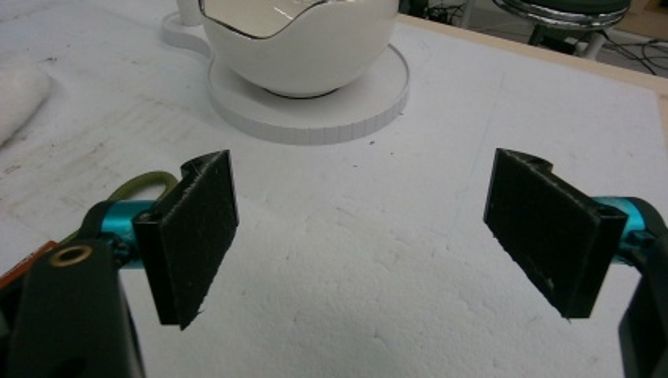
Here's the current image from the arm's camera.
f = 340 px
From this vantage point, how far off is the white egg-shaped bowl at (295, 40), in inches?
approximately 7.5 in
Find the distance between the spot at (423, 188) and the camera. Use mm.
approximately 216 mm
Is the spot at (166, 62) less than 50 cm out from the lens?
yes
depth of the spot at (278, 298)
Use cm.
approximately 16.5 cm
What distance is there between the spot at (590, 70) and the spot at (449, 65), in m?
approximately 0.136 m
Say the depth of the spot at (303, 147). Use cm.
approximately 23.8 cm
